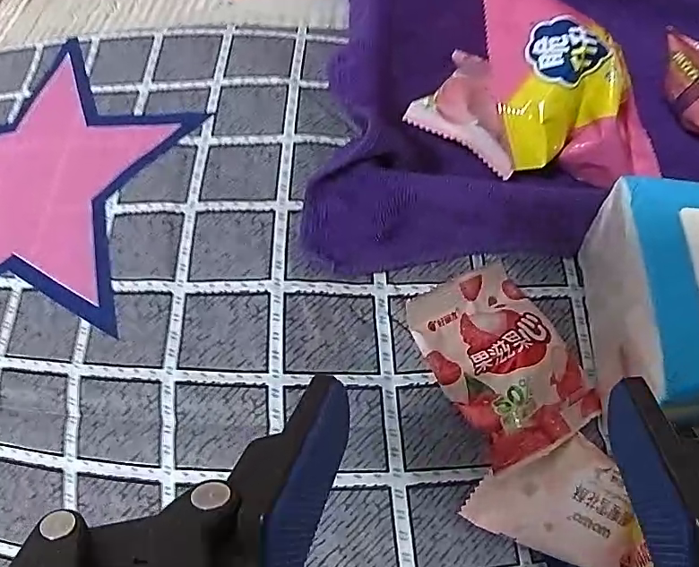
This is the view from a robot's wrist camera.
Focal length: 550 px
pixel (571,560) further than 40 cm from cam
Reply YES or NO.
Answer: NO.
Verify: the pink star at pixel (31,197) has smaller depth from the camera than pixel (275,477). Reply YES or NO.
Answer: NO.
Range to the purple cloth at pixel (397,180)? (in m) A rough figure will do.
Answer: 0.21 m.
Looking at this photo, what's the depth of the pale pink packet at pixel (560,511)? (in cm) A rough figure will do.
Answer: 17 cm.
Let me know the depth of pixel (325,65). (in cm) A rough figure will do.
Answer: 28 cm.
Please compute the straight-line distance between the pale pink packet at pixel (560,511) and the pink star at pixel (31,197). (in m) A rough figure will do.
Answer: 0.27 m.
